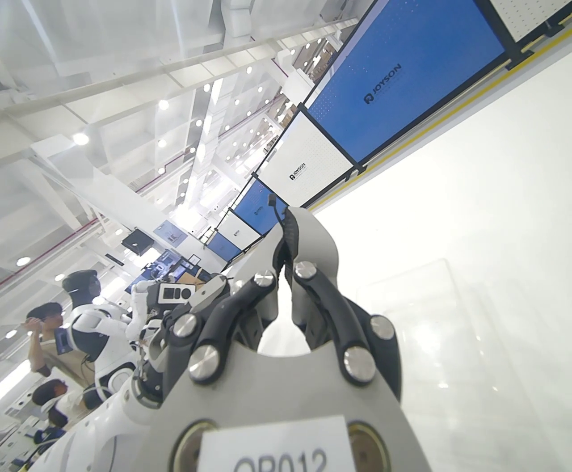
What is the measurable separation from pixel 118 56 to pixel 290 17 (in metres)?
6.734

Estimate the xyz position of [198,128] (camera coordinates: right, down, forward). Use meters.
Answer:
(-3.582, -3.862, 7.867)

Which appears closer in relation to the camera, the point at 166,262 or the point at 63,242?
the point at 166,262

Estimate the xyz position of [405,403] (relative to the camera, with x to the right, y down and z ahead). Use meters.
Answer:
(0.095, 0.144, 0.164)

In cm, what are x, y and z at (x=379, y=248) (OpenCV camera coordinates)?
(14.4, 3.5, 32.2)

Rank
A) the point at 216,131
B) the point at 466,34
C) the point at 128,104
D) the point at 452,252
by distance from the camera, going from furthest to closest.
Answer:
the point at 216,131, the point at 128,104, the point at 466,34, the point at 452,252

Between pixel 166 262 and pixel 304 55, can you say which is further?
pixel 304 55

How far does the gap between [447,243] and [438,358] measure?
0.417ft

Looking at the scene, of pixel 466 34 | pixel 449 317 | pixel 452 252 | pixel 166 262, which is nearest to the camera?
pixel 449 317

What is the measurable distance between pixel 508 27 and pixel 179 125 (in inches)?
326.87

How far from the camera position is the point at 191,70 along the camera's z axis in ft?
20.662

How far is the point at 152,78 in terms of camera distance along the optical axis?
5699mm

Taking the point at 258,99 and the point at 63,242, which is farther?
the point at 258,99

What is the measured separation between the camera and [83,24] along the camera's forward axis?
13.953 feet

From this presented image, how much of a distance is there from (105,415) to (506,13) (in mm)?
2391

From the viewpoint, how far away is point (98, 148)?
5517 millimetres

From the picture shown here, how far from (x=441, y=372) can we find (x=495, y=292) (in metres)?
0.080

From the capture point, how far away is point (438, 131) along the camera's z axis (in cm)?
167.0

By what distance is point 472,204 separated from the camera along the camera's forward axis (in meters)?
0.243

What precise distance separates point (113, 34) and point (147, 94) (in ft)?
4.208

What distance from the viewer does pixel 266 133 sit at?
8.658m

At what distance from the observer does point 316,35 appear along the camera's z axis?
8.742 metres

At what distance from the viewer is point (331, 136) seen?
7.717ft
